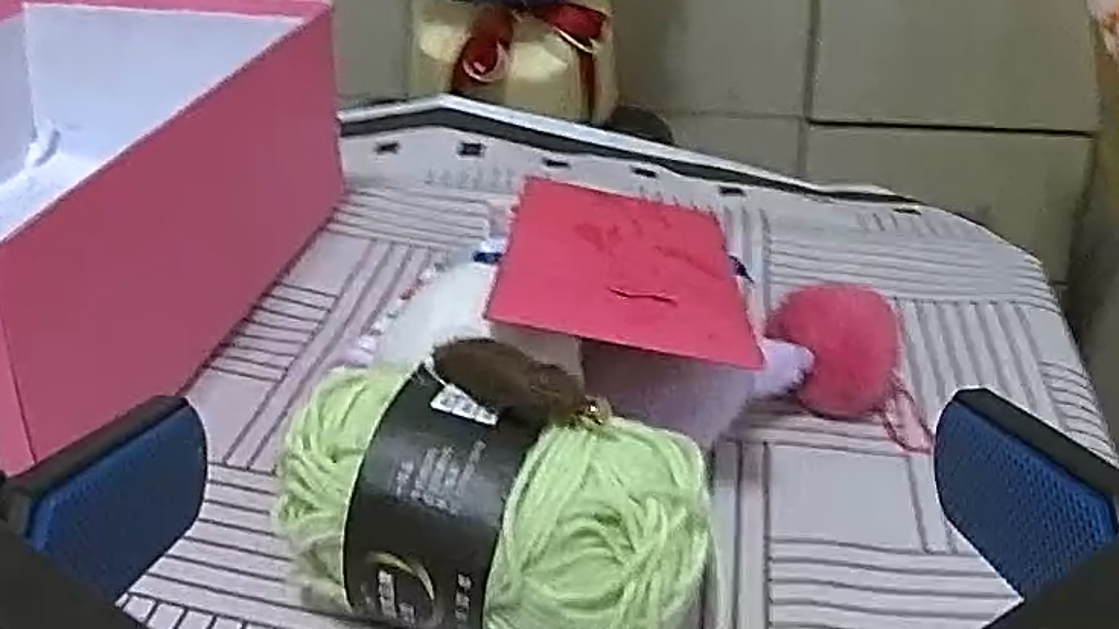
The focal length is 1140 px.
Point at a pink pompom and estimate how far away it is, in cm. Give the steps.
Position in the image: (832, 349)
Endpoints: (834, 284), (834, 419)
Size in pixels = 419 - 284 = 135 px
Real size ≈ 5.6 cm
Depth = focal length · real size / size in pixels = 1140 · 5.6 / 135 = 47.3 cm
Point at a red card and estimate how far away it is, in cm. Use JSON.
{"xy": [634, 280], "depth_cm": 39.5}
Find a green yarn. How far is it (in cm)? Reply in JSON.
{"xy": [519, 532], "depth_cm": 28.2}
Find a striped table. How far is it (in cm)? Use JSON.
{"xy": [824, 555], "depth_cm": 36.0}
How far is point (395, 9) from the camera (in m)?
1.243
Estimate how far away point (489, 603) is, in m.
0.283
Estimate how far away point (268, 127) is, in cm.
50.2
